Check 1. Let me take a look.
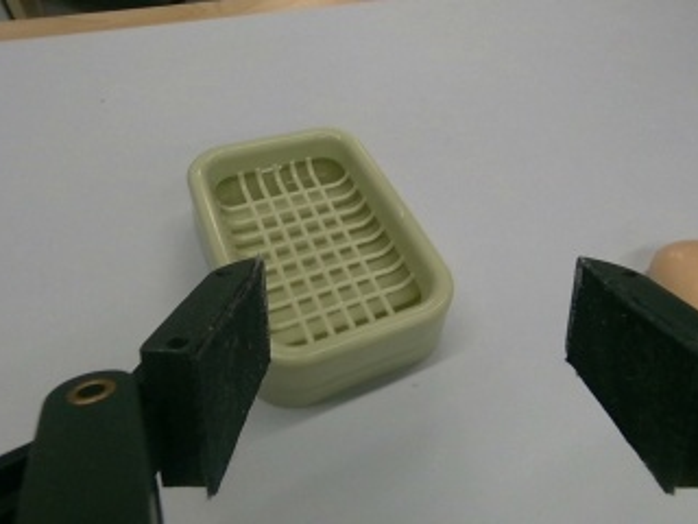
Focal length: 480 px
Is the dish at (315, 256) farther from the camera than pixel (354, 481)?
yep
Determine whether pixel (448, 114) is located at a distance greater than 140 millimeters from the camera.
yep
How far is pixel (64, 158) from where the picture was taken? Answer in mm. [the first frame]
Around 261 millimeters.
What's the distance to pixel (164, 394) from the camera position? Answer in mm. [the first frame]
The camera is 69 millimeters from pixel (164, 394).
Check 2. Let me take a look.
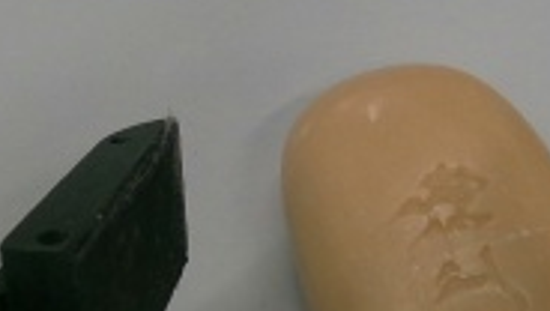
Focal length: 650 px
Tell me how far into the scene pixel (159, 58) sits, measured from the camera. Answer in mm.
Depth: 167 millimeters.
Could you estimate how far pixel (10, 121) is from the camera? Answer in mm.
I'd estimate 160 millimeters.
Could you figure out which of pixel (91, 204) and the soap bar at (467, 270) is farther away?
My answer is the soap bar at (467, 270).
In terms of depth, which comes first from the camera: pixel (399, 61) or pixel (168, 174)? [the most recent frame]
Pixel (168, 174), I think.
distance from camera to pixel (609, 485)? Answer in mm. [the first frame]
The camera is 169 millimeters from pixel (609, 485).
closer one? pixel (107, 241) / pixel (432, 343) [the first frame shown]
That would be pixel (432, 343).
